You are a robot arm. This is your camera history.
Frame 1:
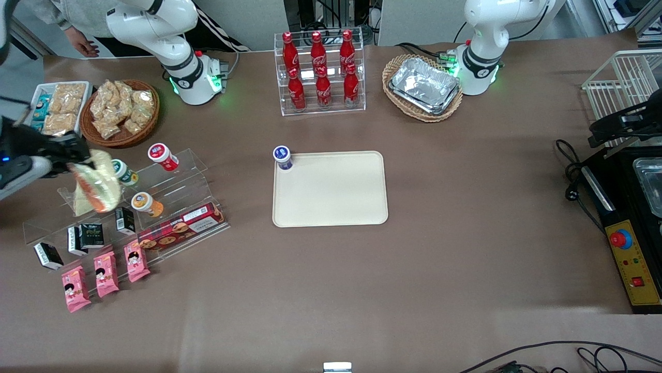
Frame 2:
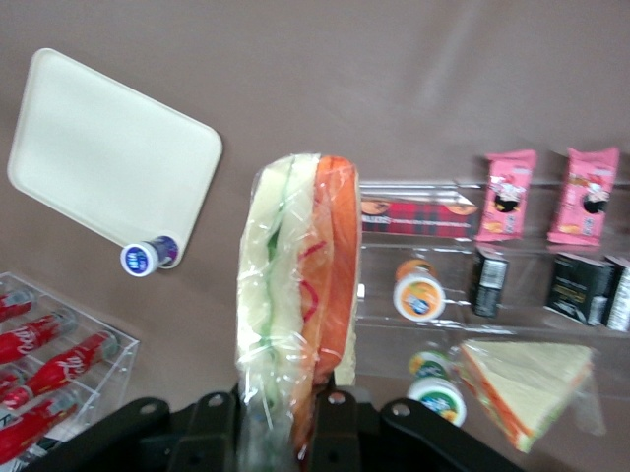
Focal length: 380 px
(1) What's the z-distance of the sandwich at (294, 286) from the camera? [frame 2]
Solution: 13.9 cm, roughly.
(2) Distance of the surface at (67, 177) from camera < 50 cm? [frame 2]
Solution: nope
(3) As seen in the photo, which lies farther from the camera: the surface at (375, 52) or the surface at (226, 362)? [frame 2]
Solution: The surface at (226, 362), I'd say.
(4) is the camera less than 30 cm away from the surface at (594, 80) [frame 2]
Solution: nope
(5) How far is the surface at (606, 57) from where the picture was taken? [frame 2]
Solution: The depth is 49.4 cm.
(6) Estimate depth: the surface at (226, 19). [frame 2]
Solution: The surface at (226, 19) sits about 58.5 cm away.
